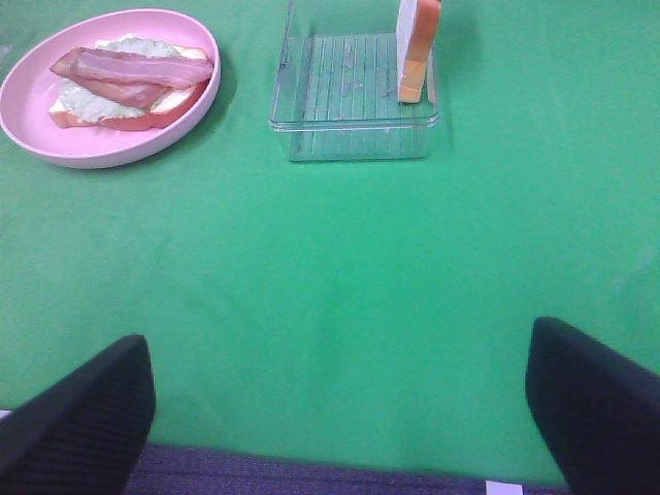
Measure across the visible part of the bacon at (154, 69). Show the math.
Physical size ≈ 15.2 cm
Edges: (55, 63), (210, 73)
Size in the image = √((210 - 55)² + (73 - 63)²) = 155 px
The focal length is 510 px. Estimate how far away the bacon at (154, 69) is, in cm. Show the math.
Distance = focal length × physical size / size in the image = 510 × 15.2 / 155 = 50.0 cm
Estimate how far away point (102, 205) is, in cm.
42.5
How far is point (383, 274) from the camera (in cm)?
36.4
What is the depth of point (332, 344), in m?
0.338
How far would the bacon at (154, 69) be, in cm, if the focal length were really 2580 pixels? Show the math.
Distance = focal length × physical size / size in the image = 2580 × 15.2 / 155 = 253.0 cm
